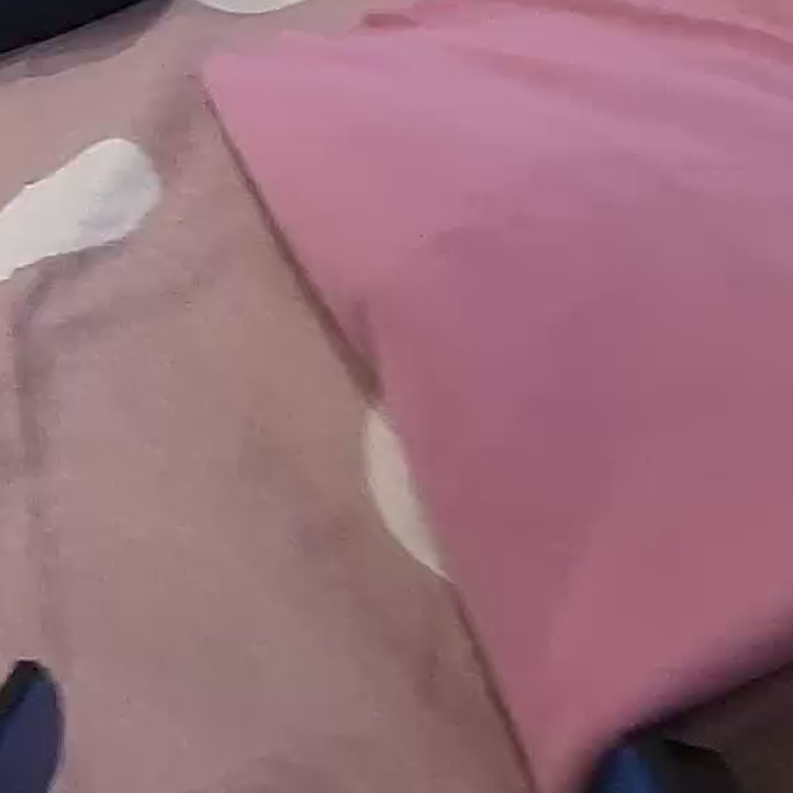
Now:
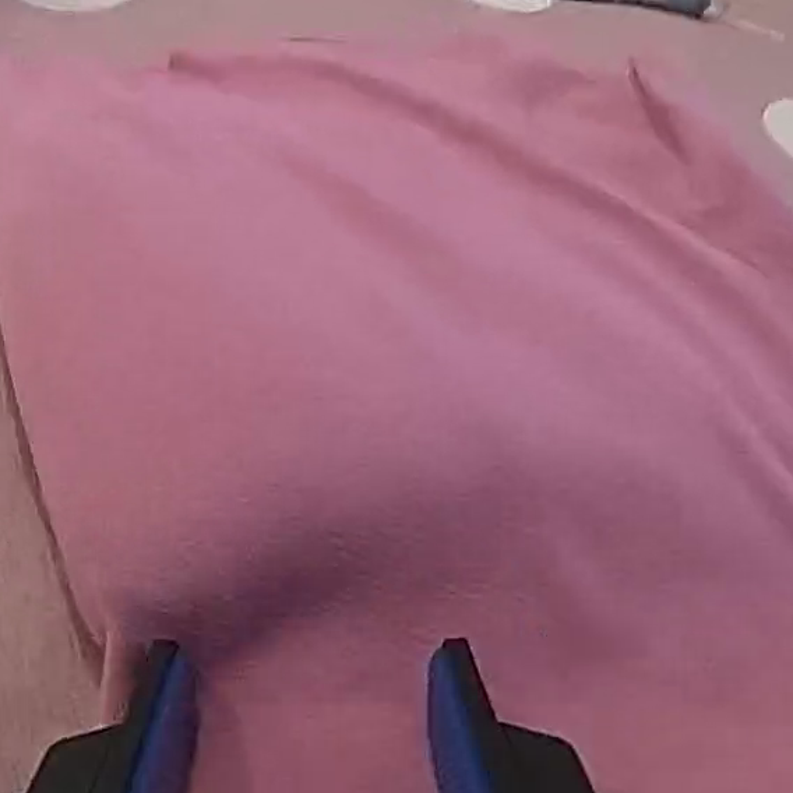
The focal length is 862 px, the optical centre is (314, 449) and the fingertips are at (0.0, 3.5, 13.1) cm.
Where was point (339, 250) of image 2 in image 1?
[518, 104]
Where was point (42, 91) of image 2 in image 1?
[268, 62]
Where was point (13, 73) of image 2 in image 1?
[240, 57]
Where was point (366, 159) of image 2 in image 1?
[532, 46]
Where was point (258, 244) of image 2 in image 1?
[454, 112]
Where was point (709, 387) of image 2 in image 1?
out of view
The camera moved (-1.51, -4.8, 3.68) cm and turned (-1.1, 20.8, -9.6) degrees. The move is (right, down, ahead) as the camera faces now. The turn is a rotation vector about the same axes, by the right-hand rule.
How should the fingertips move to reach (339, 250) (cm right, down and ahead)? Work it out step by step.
Same point in image 1: (518, 104)
Lens distortion: too large to triangulate
Estimated depth: about 17.4 cm
Right of the camera = (x - centre x) * depth / focal length = (339 - 314) * 17.4 / 862 = 0.5 cm
Down from the camera = (y - centre y) * depth / focal length = (250 - 449) * 17.4 / 862 = -4.0 cm
Offset = (right, down, depth) - fingertips = (0.5, -4.0, 17.4) - (0.0, 3.5, 13.1) = (0.5, -7.5, 4.3) cm
Between the fingers? no
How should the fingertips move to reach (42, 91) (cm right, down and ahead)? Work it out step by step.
Same point in image 1: (268, 62)
Lens distortion: large, but it has little effect on this depth
With the camera's turn undone = (268, 62) rotated by (1.1, -20.8, 9.6) degrees = (9, -19)
Parallax in y = -19 - 91 = -110 px
Pixels from centre = -19 - 449 = -468 px
Depth = (focal length * move down - pixels from centre * move ahead) / parallax = (862 * (-4.8) - (-468) * 3.68) / (-110) = (-4137.6 - (-1722.24)) / (-110) = -2415.36 / (-110) = 22.0 cm
Right of the camera: about -7.7 cm
Down from the camera: about -10.1 cm
Offset = (right, down, depth) - fingertips = (-7.7, -10.1, 22.0) - (0.0, 3.5, 13.1) = (-7.7, -13.6, 8.9) cm
Between the fingers? no
